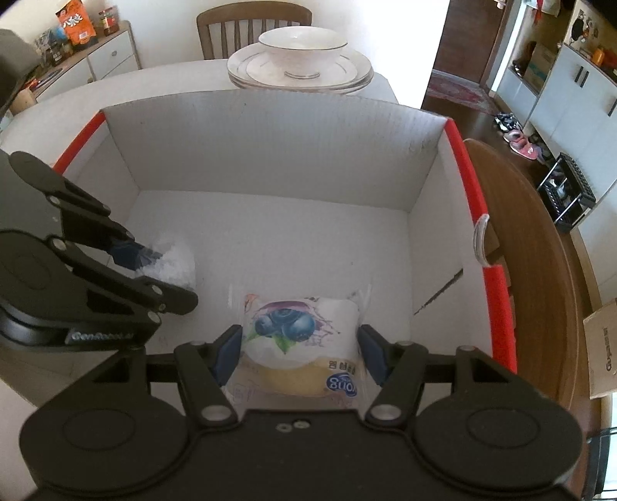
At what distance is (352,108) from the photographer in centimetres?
17.2

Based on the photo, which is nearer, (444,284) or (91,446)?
(91,446)

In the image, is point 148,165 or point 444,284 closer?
point 444,284

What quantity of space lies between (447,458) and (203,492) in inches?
1.69

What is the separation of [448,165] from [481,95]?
285.1cm

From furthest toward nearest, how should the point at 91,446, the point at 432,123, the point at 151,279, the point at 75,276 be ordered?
the point at 432,123 > the point at 151,279 > the point at 75,276 > the point at 91,446

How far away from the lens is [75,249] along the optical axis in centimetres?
9.9

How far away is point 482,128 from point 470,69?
0.958 meters

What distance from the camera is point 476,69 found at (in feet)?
6.358

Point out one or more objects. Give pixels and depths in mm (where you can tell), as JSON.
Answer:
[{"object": "blueberry snack packet", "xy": [297, 335], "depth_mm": 130}, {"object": "wooden chair", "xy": [255, 11]}, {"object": "cardboard carton", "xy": [601, 347]}]

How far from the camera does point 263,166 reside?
0.229m

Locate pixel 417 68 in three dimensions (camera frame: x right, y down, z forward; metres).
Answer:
(0.472, -0.802, 0.907)

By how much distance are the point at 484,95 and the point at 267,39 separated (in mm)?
2781

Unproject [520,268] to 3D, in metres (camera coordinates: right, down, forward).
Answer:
(0.242, 0.005, 0.251)

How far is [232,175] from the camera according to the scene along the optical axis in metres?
0.241

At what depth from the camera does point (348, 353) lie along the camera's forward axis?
4.98 inches

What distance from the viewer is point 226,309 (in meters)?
0.207

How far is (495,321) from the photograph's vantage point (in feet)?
0.326
